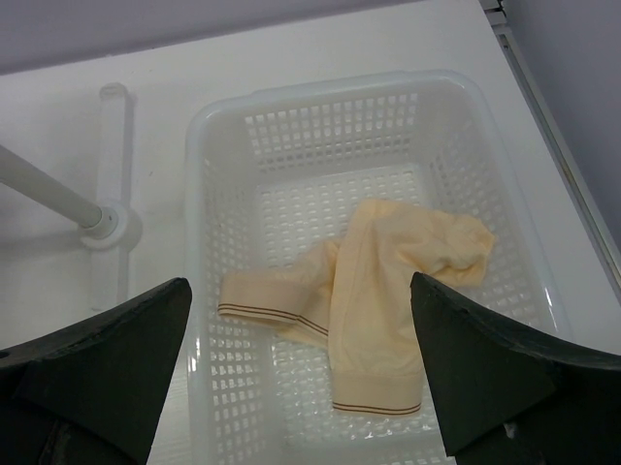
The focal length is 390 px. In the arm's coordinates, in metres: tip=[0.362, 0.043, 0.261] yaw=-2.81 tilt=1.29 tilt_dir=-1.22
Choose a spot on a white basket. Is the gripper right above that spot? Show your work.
White basket: at (285, 160)
Spot straight below the gripper: (323, 354)
Offset right in the picture: about -0.033 m
Offset up in the picture: about 0.189 m
Picture right, in the arm's axes = (cos(yaw), sin(yaw)) = (cos(-2.81), sin(-2.81)) = (-0.946, -0.326)
Picture up, in the arm's axes = (-sin(yaw), cos(yaw)) = (0.326, -0.946)
Move = offset right * picture right + offset up * picture up = -0.033 * (-0.946, -0.326) + 0.189 * (0.326, -0.946) = (0.093, -0.168) m
Target = tip + move = (0.362, 0.043) + (0.093, -0.168) = (0.455, -0.125) m
Length of the move = sqrt(0.093^2 + (-0.168)^2) = 0.192 m
Lined up (within 0.02 m)? 0.192 >= 0.02, so no
